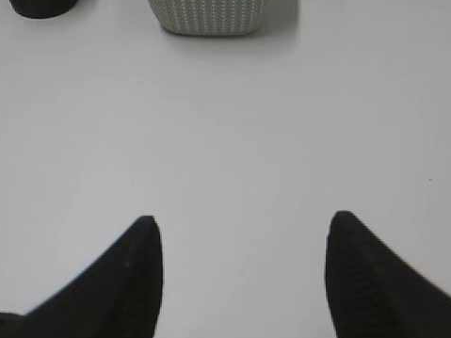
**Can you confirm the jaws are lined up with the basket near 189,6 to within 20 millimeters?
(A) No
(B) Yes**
(A) No

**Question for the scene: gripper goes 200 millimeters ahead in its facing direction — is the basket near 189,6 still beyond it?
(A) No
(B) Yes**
(B) Yes

